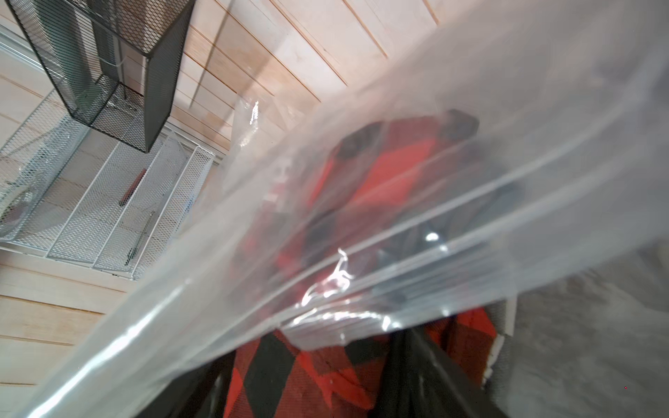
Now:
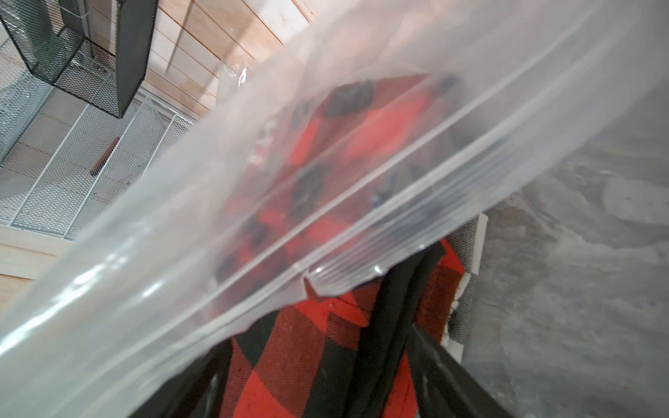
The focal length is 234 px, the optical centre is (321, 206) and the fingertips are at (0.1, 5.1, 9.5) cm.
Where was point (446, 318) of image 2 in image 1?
[479, 389]
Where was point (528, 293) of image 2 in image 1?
[576, 363]
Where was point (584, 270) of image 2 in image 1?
[644, 342]
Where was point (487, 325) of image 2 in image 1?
[529, 397]
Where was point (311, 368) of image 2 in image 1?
out of view
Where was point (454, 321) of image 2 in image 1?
[489, 392]
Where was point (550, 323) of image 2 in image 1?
[607, 404]
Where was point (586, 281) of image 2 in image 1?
[649, 357]
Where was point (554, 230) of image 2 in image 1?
[602, 289]
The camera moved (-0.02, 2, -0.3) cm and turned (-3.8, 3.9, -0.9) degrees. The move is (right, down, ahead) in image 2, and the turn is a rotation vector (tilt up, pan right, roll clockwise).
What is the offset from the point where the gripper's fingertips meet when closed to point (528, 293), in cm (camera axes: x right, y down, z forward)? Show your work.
In image 1: (576, 363)
Lens distortion: small
Corrected for the turn = (576, 363) rotated by (3.8, -3.9, 0.9) degrees = (533, 336)
Disparity in y = 336 − 293 = 43 px
Pixels from centre = 336 − 206 = 130 px
Depth = (focal length × move down − pixels from centre × move ahead) ÷ disparity = (234 × 2 − 130 × (-0.3)) ÷ 43 = (468 − (-39)) ÷ 43 = 507 ÷ 43 = 11.8 cm
Right of the camera ≈ 10.5 cm
Down from the camera ≈ 4.1 cm
Offset = (right, down, depth) − fingertips = (10.5, 4.1, 11.8) − (0.1, 5.1, 9.5) = (10.4, -1.0, 2.3) cm
Between the fingers? no
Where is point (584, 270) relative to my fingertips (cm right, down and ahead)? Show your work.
In image 1: (644, 342)
Lens distortion: small
Corrected for the turn = (644, 342) rotated by (3.8, -3.9, 0.9) degrees = (590, 316)
Disparity in y = 316 − 270 = 46 px
Pixels from centre = 316 − 206 = 110 px
Depth = (focal length × move down − pixels from centre × move ahead) ÷ disparity = (234 × 2 − 110 × (-0.3)) ÷ 46 = (468 − (-33)) ÷ 46 = 501 ÷ 46 = 10.9 cm
Right of the camera ≈ 12.3 cm
Down from the camera ≈ 2.8 cm
Offset = (right, down, depth) − fingertips = (12.3, 2.8, 10.9) − (0.1, 5.1, 9.5) = (12.2, -2.3, 1.4) cm
Between the fingers? no
